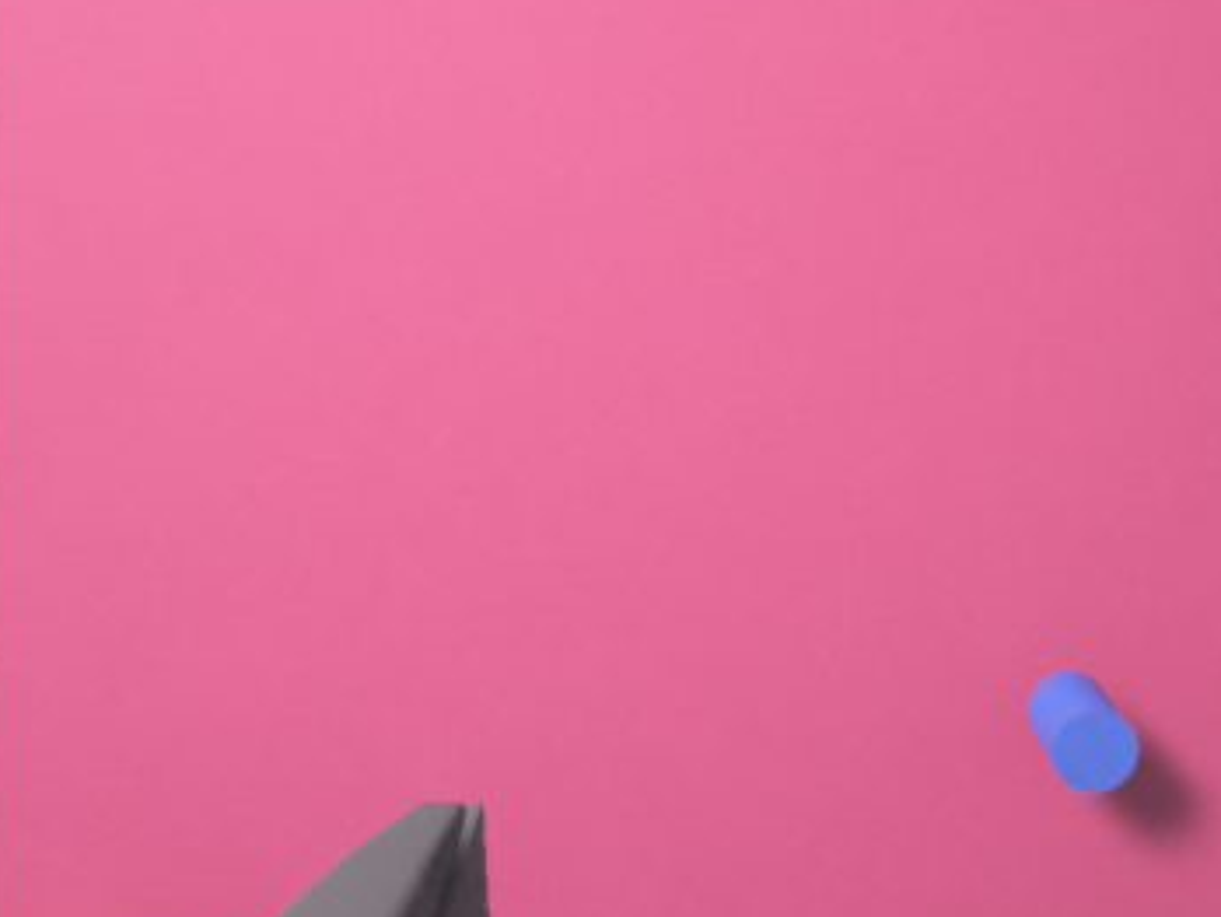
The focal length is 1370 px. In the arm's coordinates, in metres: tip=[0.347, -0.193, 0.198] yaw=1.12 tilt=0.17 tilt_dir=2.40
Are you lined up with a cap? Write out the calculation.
Cap: pixel (1082, 733)
Where the gripper would land: (807, 469)
Offset right in the image ≈ 0.066 m
Offset up in the image ≈ -0.058 m
Image right, in the arm's axes = (cos(yaw), sin(yaw)) = (cos(1.12), sin(1.12)) = (0.436, 0.900)
Image up, in the arm's axes = (-sin(yaw), cos(yaw)) = (-0.900, 0.436)
Move = offset right × image right + offset up × image up = 0.066 × (0.436, 0.900) + (-0.058) × (-0.900, 0.436) = (0.081, 0.034) m
New position = tip + move = (0.347, -0.193) + (0.081, 0.034) = (0.428, -0.159) m
Distance to move = √(0.081² + 0.034²) = 0.088 m
Lined up (within 0.02 m)? 0.088 ≥ 0.02, so no
